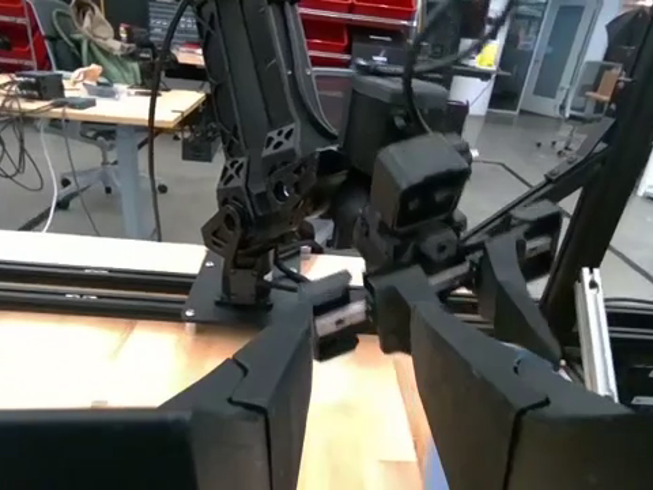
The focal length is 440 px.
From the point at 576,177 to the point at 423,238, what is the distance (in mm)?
250

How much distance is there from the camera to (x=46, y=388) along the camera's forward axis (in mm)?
381

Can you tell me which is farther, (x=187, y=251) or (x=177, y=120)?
(x=177, y=120)

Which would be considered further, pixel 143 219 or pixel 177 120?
pixel 143 219

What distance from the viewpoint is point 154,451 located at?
0.04m

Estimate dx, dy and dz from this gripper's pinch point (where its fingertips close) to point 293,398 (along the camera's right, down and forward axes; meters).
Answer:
(-0.015, 0.008, -0.030)

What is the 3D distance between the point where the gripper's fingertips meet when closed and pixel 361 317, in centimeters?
16.5

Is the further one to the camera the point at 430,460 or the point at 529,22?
the point at 529,22

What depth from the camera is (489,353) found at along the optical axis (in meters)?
0.08

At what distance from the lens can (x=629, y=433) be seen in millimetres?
39

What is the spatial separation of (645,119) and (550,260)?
21.1cm

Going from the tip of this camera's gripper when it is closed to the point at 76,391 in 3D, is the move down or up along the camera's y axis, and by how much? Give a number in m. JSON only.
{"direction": "down", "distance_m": 0.109}

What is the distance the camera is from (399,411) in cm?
40.4

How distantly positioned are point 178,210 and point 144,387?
2.44 meters

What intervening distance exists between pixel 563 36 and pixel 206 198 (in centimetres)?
414.1

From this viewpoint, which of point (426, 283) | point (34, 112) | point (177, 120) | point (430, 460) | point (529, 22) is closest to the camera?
point (426, 283)

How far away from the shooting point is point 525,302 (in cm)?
24.3

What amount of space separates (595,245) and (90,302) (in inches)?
21.42

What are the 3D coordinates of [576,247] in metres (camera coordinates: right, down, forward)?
(0.267, 0.002, 0.470)

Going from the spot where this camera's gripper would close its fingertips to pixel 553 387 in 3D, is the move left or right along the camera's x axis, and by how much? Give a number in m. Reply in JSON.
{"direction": "right", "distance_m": 0.024}

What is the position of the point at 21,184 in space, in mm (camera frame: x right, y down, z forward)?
(-1828, -362, 2601)

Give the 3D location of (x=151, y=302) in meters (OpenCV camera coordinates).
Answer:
(-0.195, 0.065, 0.488)

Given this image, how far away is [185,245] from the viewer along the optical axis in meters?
0.63

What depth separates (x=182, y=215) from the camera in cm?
262.5

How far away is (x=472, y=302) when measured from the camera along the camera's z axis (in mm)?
547

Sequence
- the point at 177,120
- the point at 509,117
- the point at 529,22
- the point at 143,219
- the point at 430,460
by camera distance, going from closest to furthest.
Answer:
1. the point at 430,460
2. the point at 177,120
3. the point at 143,219
4. the point at 529,22
5. the point at 509,117
